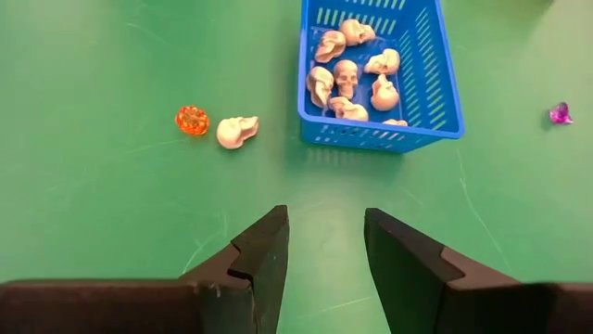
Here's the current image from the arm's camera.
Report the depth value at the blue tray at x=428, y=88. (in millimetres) 238 millimetres
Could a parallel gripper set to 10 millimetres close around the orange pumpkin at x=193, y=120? no
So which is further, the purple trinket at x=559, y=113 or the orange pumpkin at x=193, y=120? the purple trinket
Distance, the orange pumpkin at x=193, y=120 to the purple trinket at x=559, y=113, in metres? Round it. 0.35 metres
